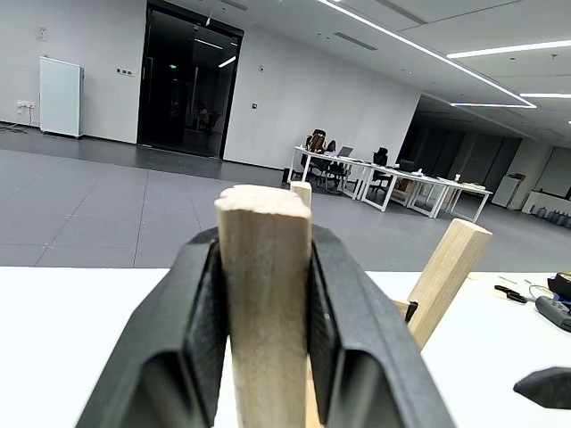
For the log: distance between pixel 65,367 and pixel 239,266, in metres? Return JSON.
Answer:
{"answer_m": 0.33}
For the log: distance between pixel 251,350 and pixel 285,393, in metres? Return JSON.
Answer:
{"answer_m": 0.02}
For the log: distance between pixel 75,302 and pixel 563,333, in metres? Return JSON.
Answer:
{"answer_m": 0.97}
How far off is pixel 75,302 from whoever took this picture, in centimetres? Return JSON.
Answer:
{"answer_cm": 37}
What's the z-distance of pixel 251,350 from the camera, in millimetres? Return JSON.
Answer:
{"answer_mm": 78}
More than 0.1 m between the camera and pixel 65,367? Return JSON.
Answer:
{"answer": true}
